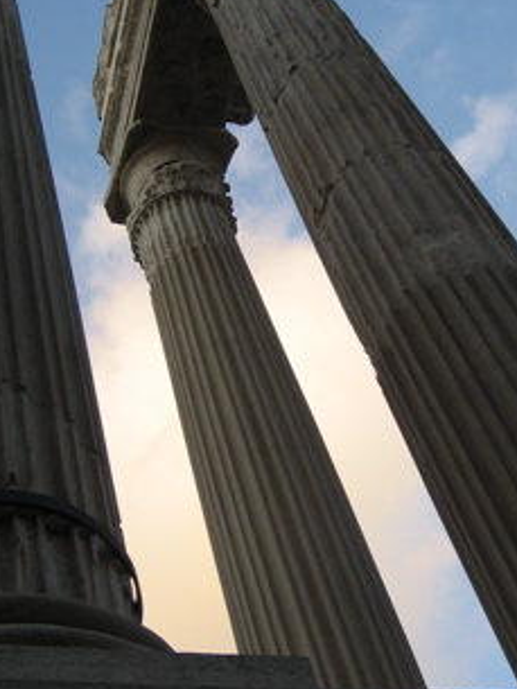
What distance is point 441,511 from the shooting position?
12750 mm

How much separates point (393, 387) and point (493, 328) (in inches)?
54.3

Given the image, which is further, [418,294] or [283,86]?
[283,86]

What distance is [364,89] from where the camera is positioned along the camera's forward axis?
55.4 feet

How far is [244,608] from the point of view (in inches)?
795

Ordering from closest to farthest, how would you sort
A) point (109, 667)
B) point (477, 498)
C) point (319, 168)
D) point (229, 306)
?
point (109, 667)
point (477, 498)
point (319, 168)
point (229, 306)

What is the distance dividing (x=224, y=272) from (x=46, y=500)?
16.9m

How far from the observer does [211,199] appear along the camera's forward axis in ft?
89.3

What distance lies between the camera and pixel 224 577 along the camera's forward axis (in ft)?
69.3

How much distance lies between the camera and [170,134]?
1106 inches

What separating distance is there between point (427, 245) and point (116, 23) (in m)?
17.1

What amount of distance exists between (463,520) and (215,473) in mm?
10288

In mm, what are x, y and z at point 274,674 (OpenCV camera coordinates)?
(98, 1952, 7574)

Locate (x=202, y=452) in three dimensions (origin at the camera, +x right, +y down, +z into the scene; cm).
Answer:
(-101, 194, 2275)

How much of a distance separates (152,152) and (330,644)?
1339 cm

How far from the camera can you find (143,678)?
280 inches

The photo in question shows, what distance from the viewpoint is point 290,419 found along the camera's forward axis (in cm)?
2237

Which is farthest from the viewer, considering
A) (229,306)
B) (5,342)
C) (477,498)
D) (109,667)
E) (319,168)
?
(229,306)

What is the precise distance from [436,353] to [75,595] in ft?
19.7

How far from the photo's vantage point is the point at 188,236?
1030 inches

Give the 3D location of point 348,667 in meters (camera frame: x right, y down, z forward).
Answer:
(1.29, 4.57, 18.07)

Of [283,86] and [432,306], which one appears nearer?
[432,306]

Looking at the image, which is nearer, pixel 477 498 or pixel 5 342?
pixel 5 342
